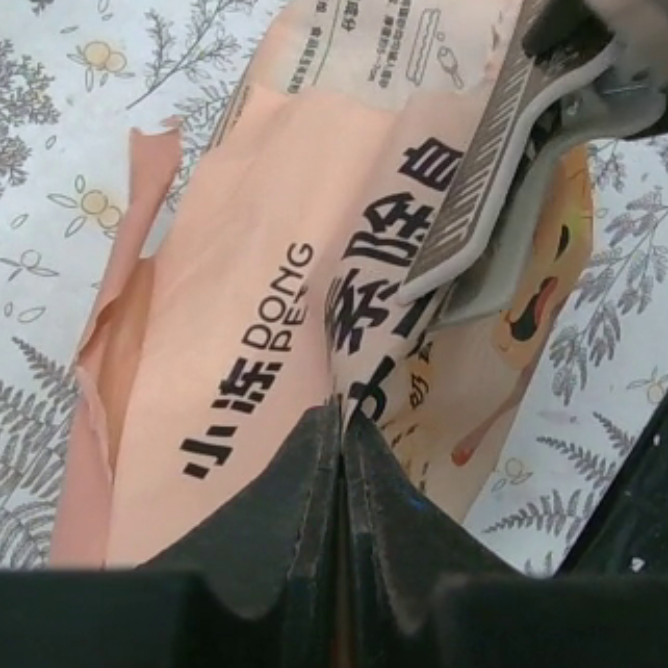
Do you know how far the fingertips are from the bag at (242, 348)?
0.044 meters.
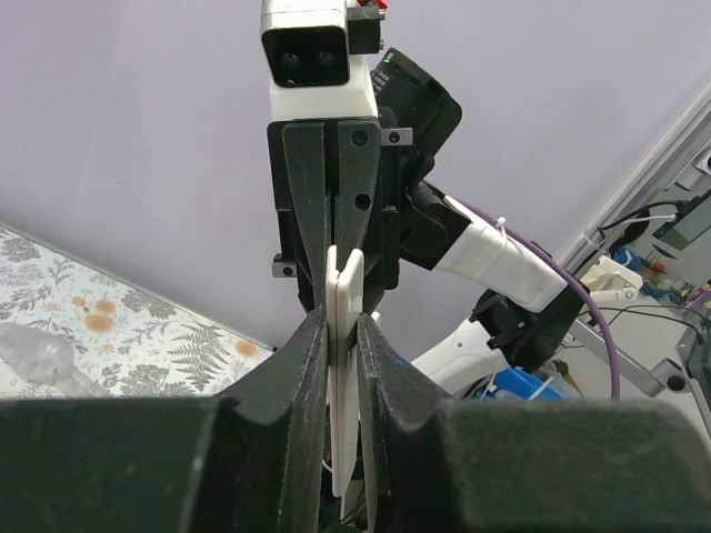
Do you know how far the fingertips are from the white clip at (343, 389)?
0.022 meters.
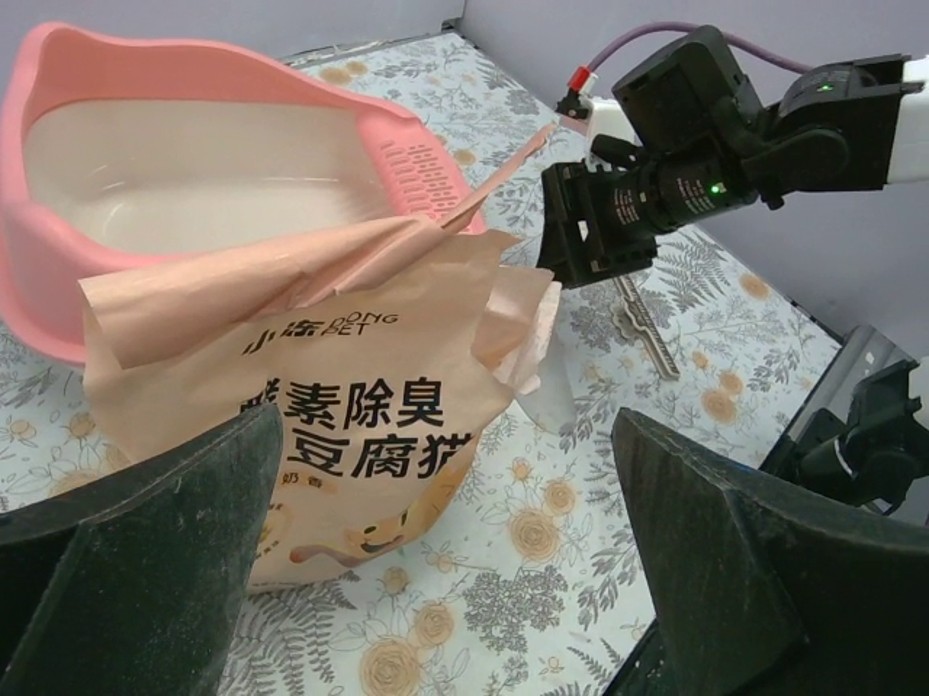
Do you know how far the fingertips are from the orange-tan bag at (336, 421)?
0.109 meters.
